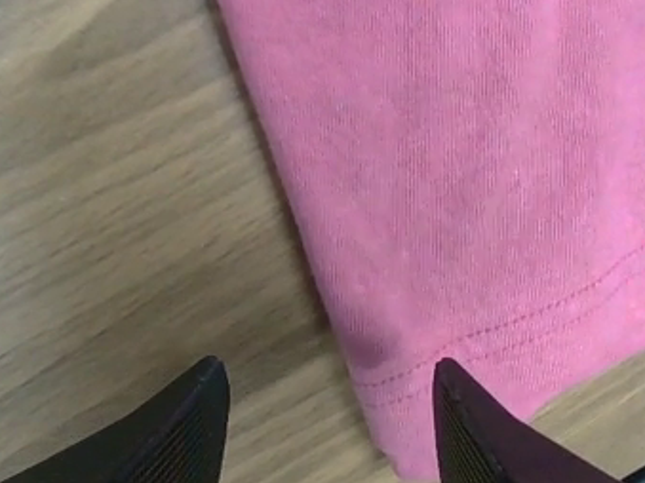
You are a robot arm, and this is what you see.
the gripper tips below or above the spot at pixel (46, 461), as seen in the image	above
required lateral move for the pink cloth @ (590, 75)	right
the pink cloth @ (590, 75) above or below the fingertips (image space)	above
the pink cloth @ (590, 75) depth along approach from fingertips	5.2 cm
